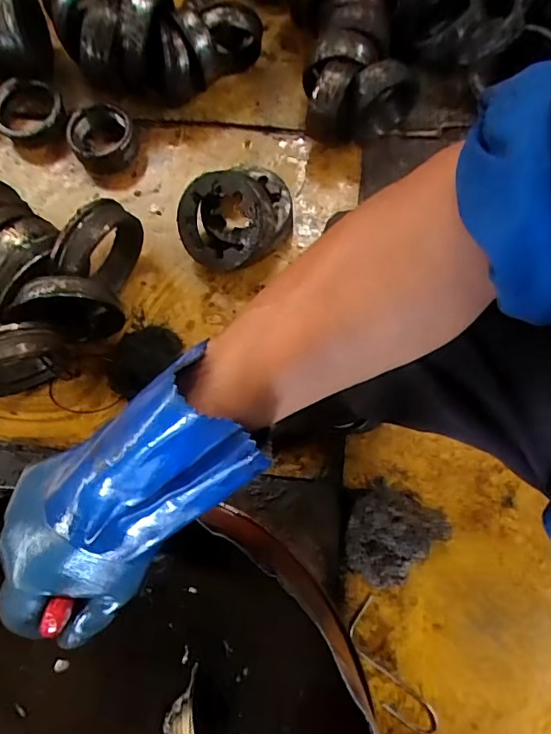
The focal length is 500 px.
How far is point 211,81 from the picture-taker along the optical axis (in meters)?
1.025

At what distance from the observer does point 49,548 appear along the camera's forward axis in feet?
0.886

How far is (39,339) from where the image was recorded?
76.7 centimetres

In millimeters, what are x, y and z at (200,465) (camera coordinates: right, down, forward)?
(-40, 53, 269)

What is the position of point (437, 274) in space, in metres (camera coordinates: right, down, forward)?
(0.086, -0.049, 0.265)

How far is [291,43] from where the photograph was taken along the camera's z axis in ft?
3.475

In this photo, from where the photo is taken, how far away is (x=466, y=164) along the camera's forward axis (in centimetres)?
24.7

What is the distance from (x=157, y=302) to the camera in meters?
0.938

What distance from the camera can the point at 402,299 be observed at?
27.0 cm

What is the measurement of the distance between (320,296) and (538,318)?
131 mm

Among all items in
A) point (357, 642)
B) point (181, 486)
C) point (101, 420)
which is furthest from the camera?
point (101, 420)

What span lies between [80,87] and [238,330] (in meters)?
0.967

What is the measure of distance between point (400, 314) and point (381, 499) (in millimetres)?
556

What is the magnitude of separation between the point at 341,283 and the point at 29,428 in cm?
76.7

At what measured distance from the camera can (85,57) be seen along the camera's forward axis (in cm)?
85.9

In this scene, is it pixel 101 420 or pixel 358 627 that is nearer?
pixel 358 627

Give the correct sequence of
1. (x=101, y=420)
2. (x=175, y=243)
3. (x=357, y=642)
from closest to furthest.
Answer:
(x=357, y=642) < (x=101, y=420) < (x=175, y=243)

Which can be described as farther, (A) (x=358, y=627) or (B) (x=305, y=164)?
(B) (x=305, y=164)

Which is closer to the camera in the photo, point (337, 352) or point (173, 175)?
point (337, 352)

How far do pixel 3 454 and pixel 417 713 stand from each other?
0.766 metres

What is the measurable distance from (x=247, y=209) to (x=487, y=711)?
862 millimetres

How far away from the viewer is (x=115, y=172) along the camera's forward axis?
964mm

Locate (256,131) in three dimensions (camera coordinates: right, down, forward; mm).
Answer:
(-39, -489, 1039)
